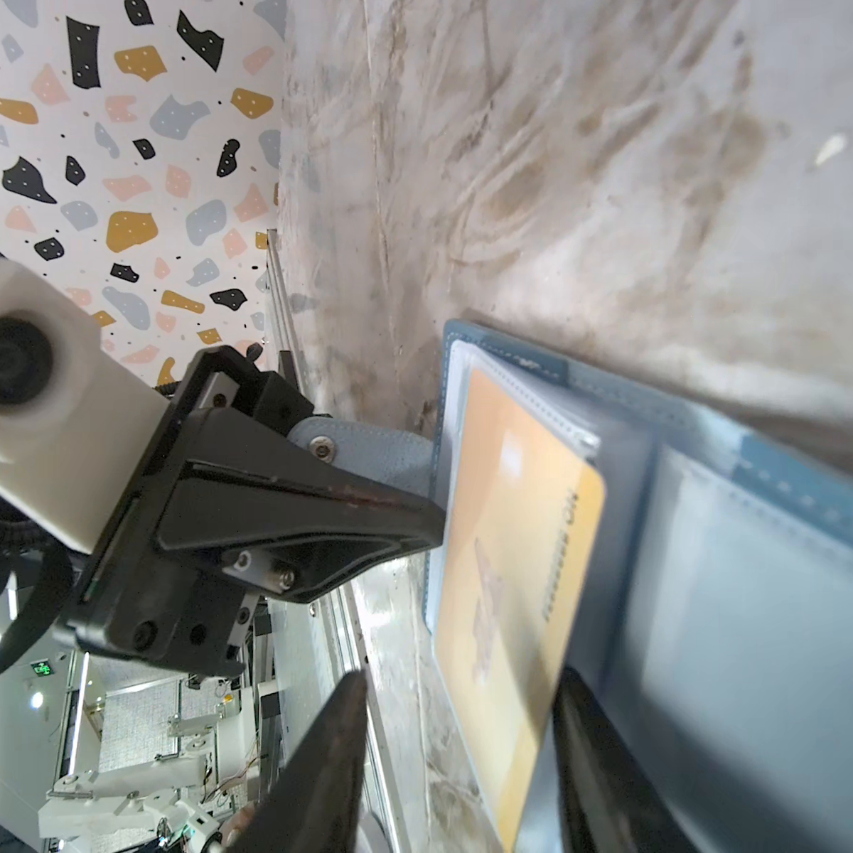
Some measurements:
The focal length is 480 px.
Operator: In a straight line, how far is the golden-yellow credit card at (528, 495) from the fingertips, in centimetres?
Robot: about 4.0 cm
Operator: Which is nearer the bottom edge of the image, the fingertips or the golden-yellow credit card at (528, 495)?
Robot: the fingertips
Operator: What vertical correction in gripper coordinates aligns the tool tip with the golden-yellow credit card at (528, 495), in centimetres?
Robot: up 3.4 cm
